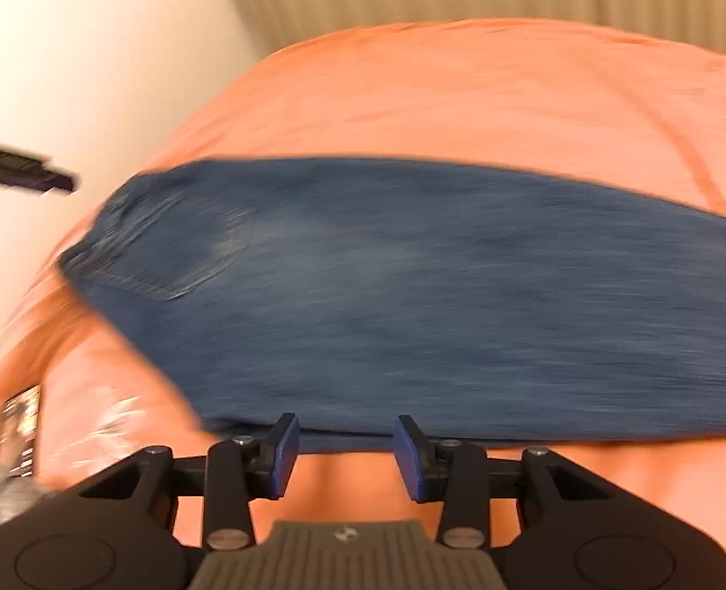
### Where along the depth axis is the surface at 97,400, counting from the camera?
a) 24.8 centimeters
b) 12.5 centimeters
a

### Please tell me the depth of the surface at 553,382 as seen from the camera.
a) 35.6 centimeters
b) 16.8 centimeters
b

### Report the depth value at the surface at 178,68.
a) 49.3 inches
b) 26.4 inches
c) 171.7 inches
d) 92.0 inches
a

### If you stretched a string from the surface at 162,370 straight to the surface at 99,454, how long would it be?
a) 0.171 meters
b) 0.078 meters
b

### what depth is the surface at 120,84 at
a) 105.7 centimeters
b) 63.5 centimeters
a

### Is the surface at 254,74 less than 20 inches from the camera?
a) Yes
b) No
b

